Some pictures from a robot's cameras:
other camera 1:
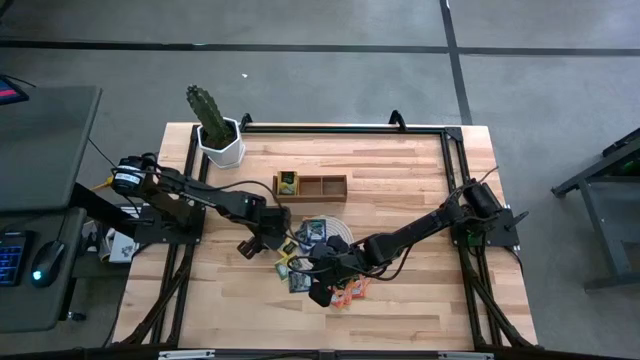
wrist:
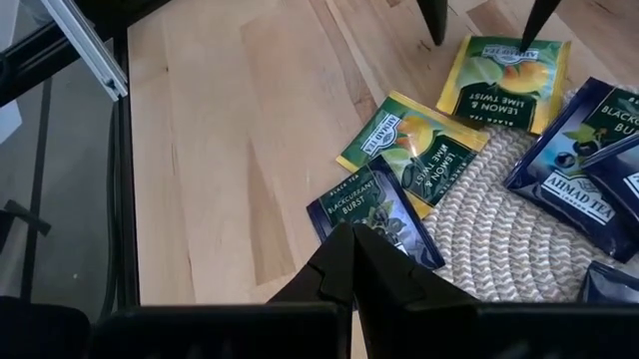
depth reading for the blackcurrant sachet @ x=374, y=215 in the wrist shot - 203 mm
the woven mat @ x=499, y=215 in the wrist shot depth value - 181 mm
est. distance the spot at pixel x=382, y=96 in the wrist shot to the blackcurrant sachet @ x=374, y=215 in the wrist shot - 93 mm
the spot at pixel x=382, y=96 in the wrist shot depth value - 240 mm
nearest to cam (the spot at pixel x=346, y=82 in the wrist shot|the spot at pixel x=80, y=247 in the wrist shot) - the spot at pixel x=346, y=82 in the wrist shot
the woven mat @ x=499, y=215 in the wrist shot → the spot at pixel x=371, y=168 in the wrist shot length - 80 mm
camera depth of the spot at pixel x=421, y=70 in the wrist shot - 236 mm
